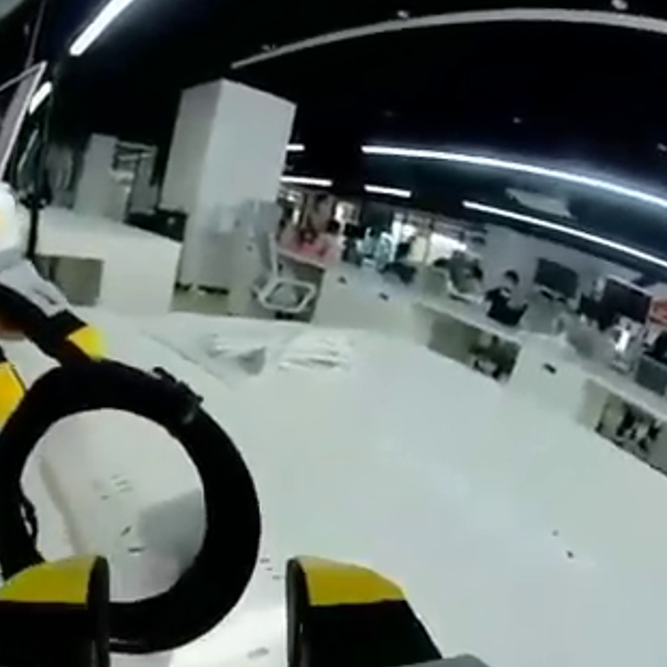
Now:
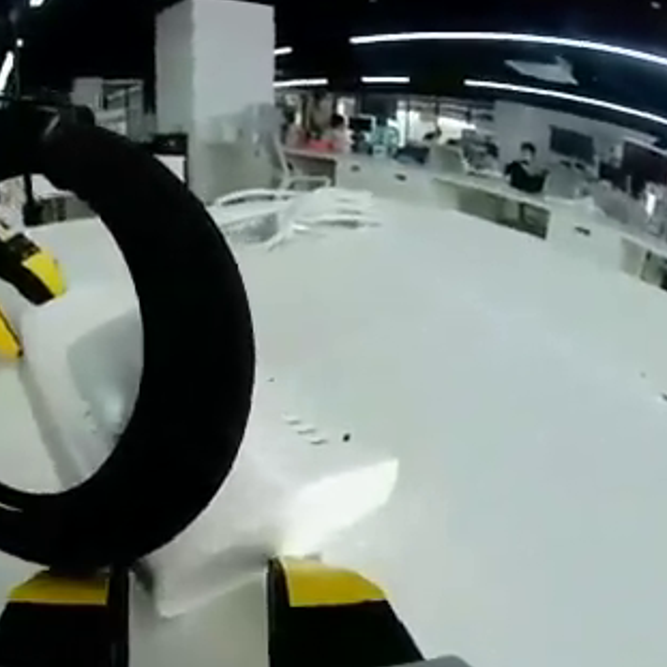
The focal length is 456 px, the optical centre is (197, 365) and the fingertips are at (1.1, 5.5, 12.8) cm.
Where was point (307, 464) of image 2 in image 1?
[272, 599]
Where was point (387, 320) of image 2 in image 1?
[346, 473]
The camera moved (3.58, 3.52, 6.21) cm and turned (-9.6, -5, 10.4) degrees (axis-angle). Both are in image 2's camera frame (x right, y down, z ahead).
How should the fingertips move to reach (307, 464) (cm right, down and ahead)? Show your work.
Same point in image 1: (272, 599)
Lens distortion: too large to triangulate
Depth by eye ≈ 13.9 cm
Right of the camera ≈ 3.5 cm
Down from the camera ≈ 3.1 cm
From the fingertips = (right, down, depth) - fingertips = (3.5, 3.1, 13.9) - (1.1, 5.5, 12.8) = (2.4, -2.4, 1.1) cm
Between the fingers? no
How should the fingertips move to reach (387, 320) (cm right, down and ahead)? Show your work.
Same point in image 1: (346, 473)
Lens distortion: too large to triangulate
Depth by eye ≈ 31.4 cm
Right of the camera ≈ 14.0 cm
Down from the camera ≈ -3.3 cm
From the fingertips = (right, down, depth) - fingertips = (14.0, -3.3, 31.4) - (1.1, 5.5, 12.8) = (12.9, -8.8, 18.6) cm
Between the fingers? no
